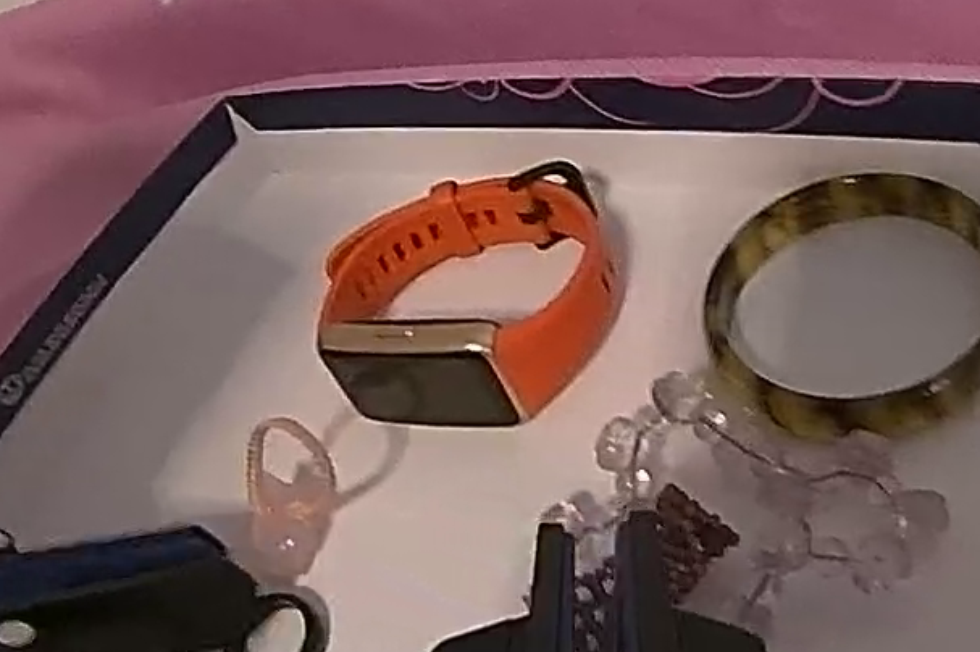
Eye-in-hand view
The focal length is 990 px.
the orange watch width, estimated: 0.063 m
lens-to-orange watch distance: 0.187 m
